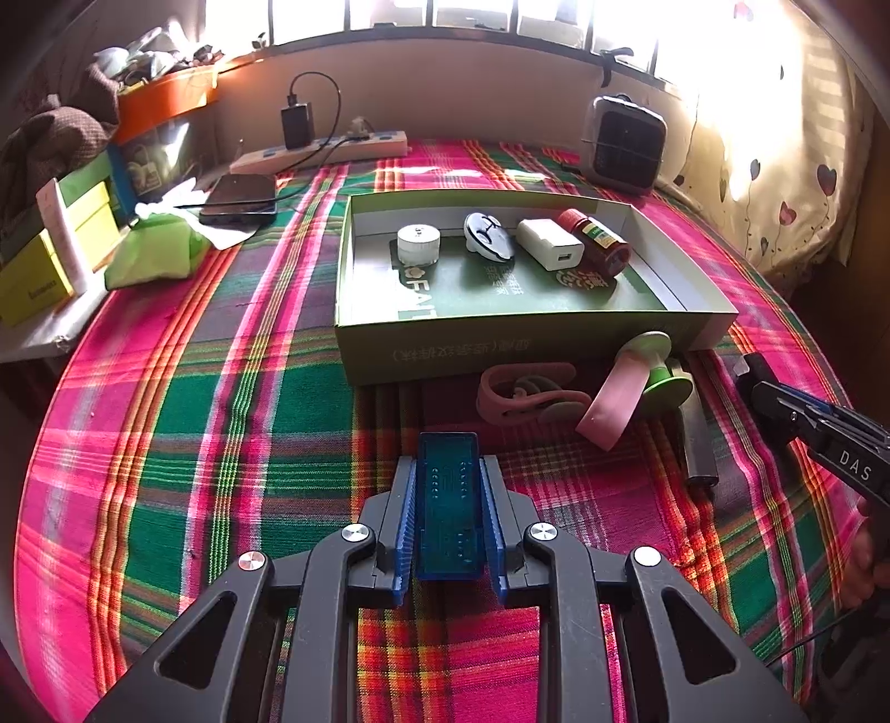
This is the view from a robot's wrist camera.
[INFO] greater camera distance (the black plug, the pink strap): the black plug
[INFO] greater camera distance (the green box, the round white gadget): the round white gadget
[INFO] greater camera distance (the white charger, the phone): the phone
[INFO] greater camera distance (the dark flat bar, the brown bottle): the brown bottle
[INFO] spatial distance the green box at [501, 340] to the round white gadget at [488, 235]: 103 millimetres
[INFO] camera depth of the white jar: 196 millimetres
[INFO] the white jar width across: 27 millimetres
